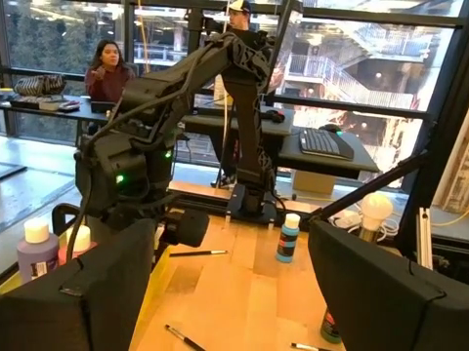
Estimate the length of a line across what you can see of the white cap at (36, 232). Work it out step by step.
Real span: about 3.2 cm
Endpoints: (36, 217), (36, 243)
Apparent span = 243 - 217 = 26 px
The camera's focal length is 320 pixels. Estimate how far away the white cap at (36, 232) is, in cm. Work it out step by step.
Depth = focal length * real span / apparent span = 320 * 3.2 / 26 = 39.4 cm
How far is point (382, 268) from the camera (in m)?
0.07
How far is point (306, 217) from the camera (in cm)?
79.5
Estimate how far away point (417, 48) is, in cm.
300.4
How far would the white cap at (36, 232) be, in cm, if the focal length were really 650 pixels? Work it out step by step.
Depth = focal length * real span / apparent span = 650 * 3.2 / 26 = 80.0 cm
